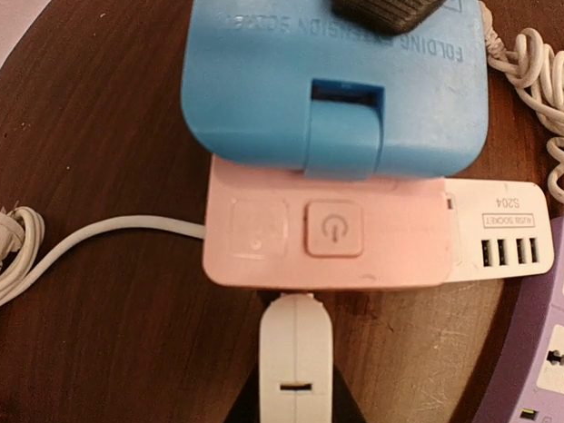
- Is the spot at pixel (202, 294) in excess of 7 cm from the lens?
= yes
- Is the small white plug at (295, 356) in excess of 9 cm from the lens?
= no
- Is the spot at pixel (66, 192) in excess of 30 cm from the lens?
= no
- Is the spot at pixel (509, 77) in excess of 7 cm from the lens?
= yes
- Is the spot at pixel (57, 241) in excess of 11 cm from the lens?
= yes
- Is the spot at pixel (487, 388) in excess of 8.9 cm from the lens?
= yes
